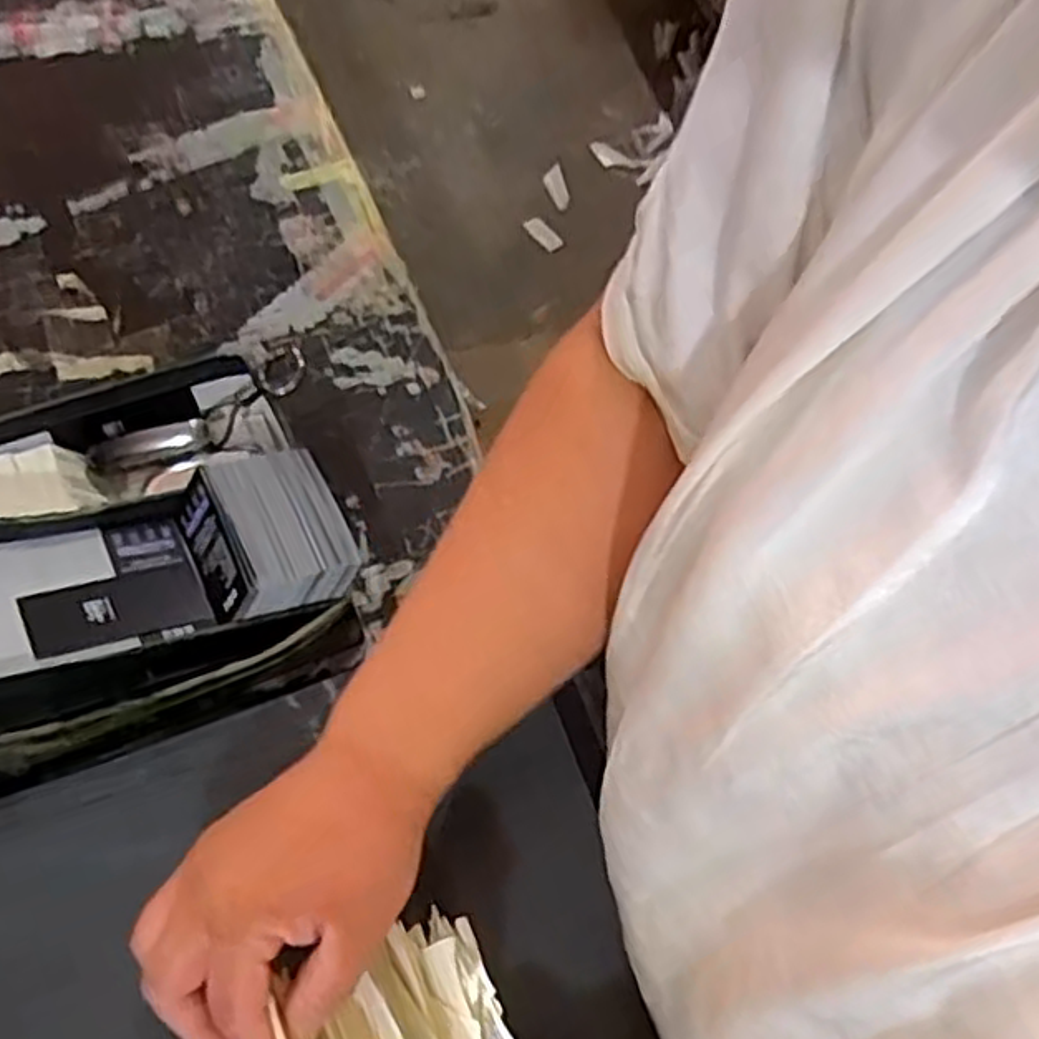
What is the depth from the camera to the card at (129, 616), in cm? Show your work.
Edge pixels: (26, 630), (204, 590)
Actual size parallel to the image plane ≈ 9.8 cm
Apparent size = √((204 − 26)² + (630 − 590)²) = 182 px
Focal length ≈ 950 px
Depth = focal length × actual size ÷ apparent size = 950 × 9.8 ÷ 182 = 51.2 cm
